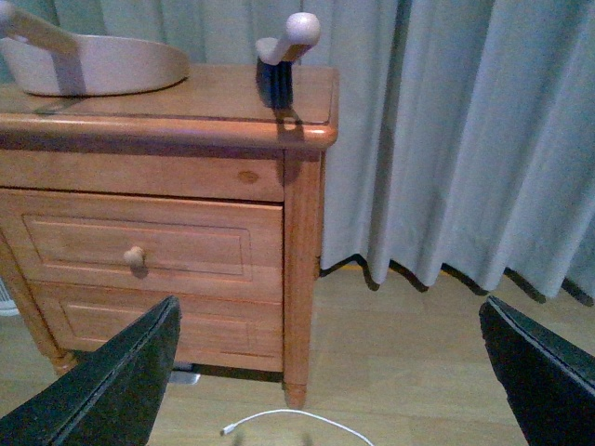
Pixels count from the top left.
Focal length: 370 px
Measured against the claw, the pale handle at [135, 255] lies left.
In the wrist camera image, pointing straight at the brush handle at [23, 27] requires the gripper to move up.
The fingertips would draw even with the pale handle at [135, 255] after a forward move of 31.7 cm.
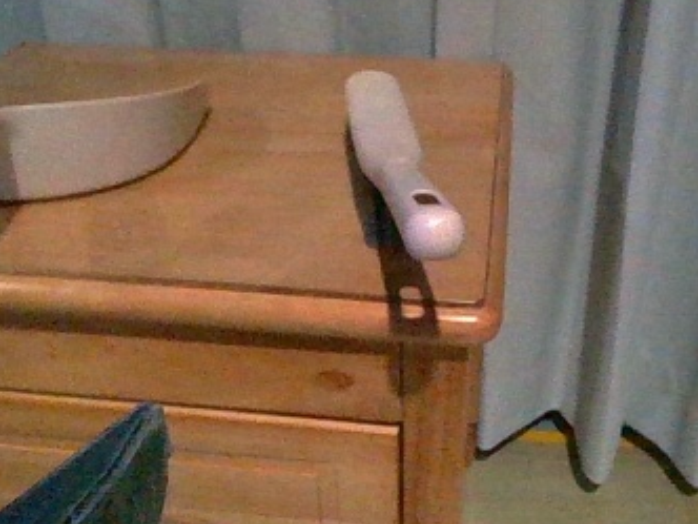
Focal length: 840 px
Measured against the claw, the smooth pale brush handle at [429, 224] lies left.
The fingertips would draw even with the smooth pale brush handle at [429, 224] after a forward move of 22.0 cm.
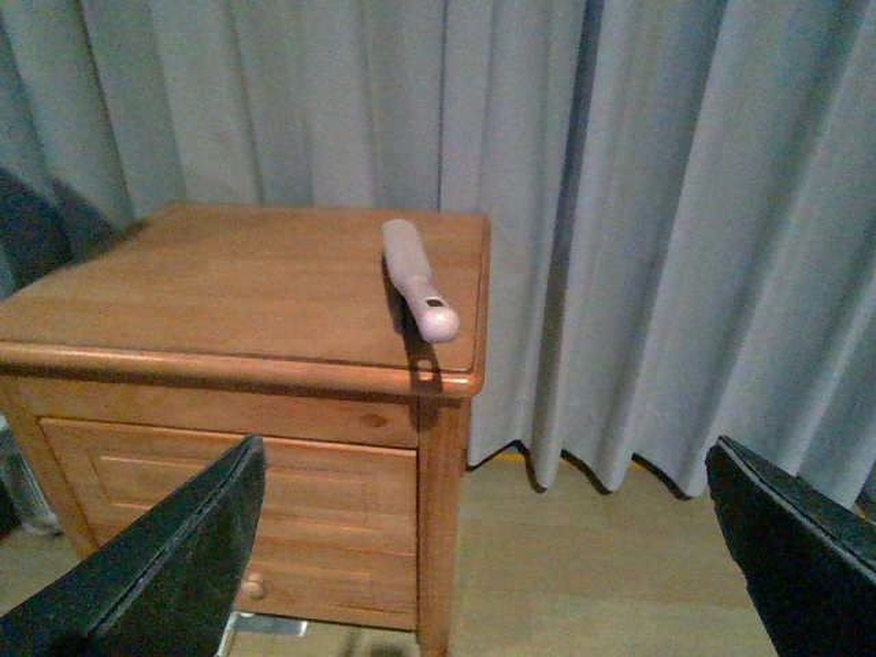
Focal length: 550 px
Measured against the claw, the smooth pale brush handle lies left.
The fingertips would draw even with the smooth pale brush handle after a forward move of 33.8 cm.
